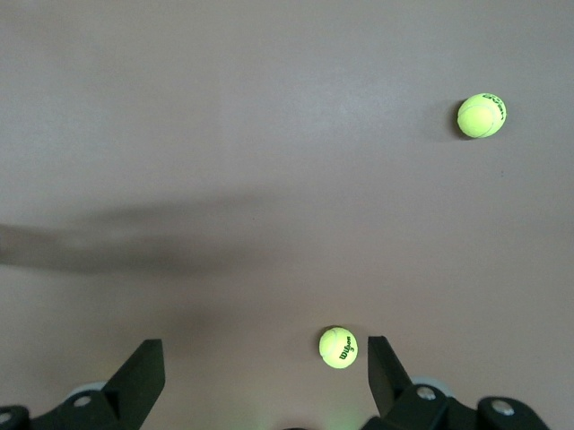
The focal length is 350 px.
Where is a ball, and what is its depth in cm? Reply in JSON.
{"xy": [482, 112], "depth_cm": 51.4}
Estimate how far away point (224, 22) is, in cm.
53.3
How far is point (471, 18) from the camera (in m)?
0.532
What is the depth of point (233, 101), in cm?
55.9
